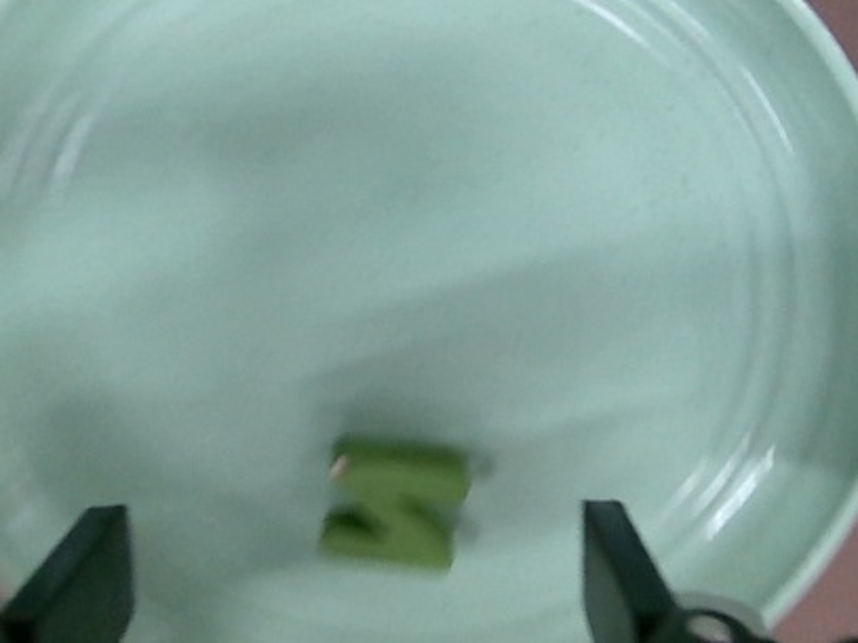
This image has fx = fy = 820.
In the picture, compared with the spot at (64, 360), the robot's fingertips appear lower.
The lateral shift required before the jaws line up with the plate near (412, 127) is 1 cm right.
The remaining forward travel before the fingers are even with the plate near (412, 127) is 1 cm.
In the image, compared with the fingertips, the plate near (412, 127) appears higher.
